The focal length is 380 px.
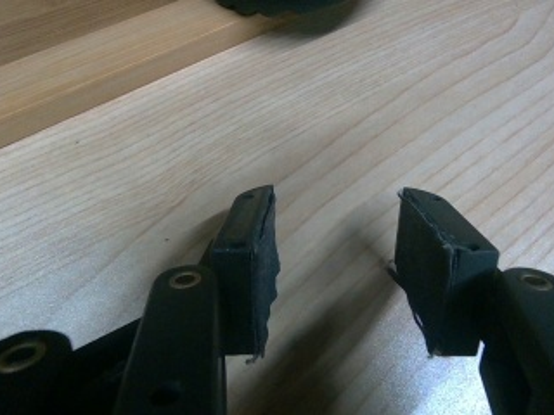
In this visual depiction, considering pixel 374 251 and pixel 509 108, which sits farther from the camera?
pixel 509 108

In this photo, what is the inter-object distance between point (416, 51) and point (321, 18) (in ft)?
0.135

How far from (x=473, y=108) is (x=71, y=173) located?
0.141m

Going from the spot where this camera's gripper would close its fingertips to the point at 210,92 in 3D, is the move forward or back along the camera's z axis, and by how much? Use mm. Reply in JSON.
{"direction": "forward", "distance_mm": 23}

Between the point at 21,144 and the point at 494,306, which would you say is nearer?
the point at 494,306

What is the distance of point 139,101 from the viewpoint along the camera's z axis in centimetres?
13.3

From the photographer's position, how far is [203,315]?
0.202ft

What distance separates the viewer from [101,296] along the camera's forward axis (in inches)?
4.15

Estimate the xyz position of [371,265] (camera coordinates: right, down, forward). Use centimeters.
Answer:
(2.8, 1.7, 11.1)

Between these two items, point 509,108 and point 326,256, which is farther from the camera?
point 509,108

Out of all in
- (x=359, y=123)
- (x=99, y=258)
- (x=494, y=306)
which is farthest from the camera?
(x=359, y=123)

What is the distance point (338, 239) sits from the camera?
11.4cm

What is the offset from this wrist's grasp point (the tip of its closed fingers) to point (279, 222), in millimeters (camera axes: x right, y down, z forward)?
(-17, -3, 3)

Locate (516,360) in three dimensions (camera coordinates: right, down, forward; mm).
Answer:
(39, 25, 58)

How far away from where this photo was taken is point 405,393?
9.7cm

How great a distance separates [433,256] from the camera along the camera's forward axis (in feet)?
0.241

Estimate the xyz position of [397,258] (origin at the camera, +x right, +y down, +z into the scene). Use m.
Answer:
(0.036, 0.015, 0.109)

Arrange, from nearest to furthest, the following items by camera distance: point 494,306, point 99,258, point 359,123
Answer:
point 494,306
point 99,258
point 359,123

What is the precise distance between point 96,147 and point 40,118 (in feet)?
0.060

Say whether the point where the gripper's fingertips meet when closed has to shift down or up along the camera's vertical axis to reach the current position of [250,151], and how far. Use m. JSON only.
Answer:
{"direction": "up", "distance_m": 0.026}

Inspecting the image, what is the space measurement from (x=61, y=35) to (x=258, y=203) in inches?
4.06

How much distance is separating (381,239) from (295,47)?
8.3 centimetres

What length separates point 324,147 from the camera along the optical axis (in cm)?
12.7

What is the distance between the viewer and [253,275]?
0.072m

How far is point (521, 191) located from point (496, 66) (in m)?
0.057

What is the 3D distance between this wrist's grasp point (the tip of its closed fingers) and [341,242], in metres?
0.004

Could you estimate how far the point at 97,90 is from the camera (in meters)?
0.127
